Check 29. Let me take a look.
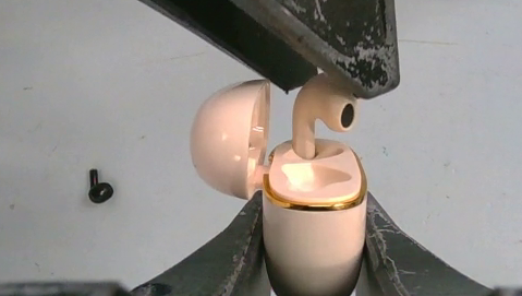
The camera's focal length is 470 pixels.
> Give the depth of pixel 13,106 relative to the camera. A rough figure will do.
45 centimeters
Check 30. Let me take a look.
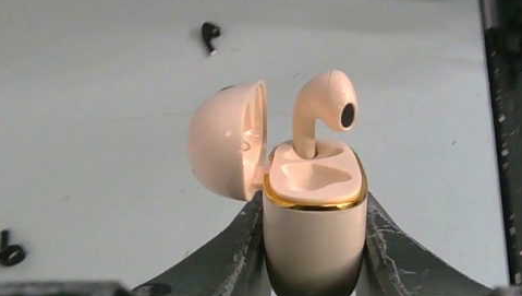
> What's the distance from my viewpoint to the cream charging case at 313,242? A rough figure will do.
9 centimeters
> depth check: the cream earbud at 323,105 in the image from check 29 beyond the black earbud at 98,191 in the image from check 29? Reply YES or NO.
NO
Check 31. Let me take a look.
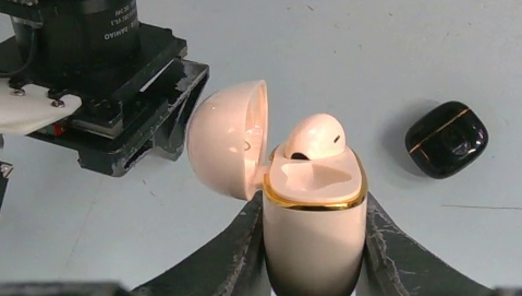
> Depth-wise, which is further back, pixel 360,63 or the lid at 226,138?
pixel 360,63
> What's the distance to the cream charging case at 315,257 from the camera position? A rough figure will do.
9 centimeters
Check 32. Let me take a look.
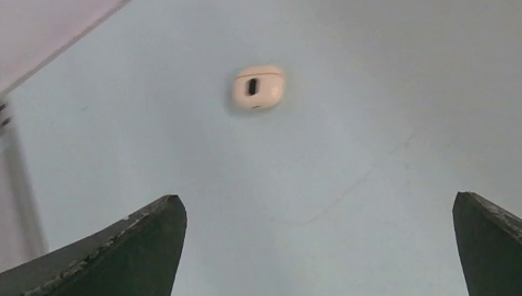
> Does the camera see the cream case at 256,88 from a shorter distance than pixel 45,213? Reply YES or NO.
YES
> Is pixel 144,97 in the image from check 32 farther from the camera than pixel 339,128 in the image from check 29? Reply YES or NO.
YES
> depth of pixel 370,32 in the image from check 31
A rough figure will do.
35 centimeters
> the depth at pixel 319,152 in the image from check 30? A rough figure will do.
11 centimeters
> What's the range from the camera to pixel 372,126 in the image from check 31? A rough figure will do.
33 centimeters
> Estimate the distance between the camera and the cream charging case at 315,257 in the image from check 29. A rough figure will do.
9 centimeters
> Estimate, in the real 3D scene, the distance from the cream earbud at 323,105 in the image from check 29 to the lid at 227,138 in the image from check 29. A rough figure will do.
3 centimeters
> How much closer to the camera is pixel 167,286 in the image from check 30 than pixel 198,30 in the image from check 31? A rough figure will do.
30 centimeters
